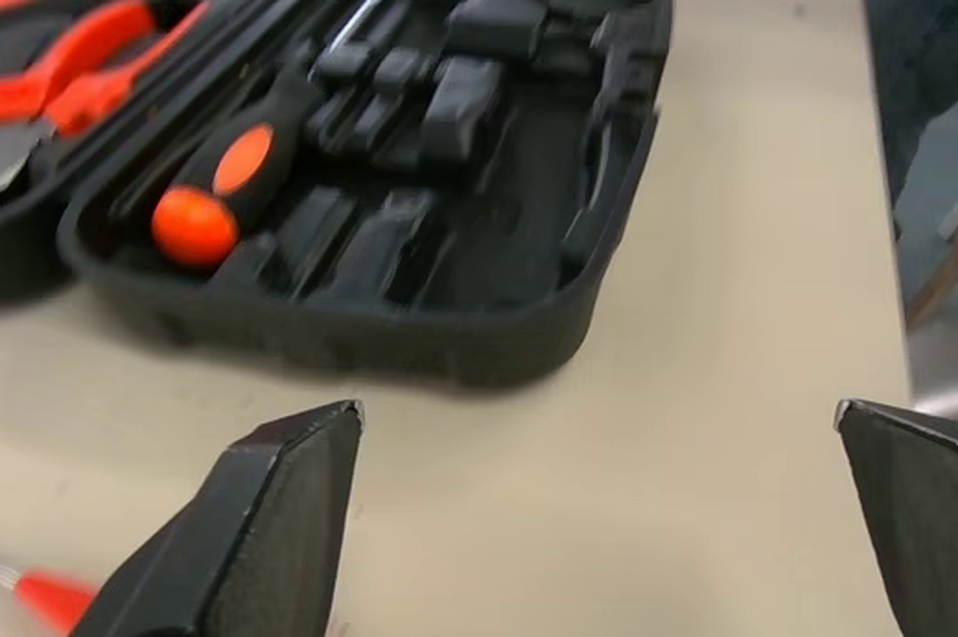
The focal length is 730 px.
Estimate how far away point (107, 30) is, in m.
0.257
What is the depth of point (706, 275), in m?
0.202
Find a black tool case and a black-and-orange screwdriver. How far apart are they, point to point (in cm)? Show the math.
Black tool case: at (435, 240), depth ≈ 20.3 cm
Black-and-orange screwdriver: at (238, 170), depth ≈ 20.0 cm
Difference across the image ≈ 5.8 cm
Depth difference = 20.3 - 20.0 = 0.3 cm
Total distance = sqrt(difference across the image^2 + depth difference^2) = sqrt(5.8^2 + 0.3^2) = 5.8 cm
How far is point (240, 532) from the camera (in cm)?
6.5
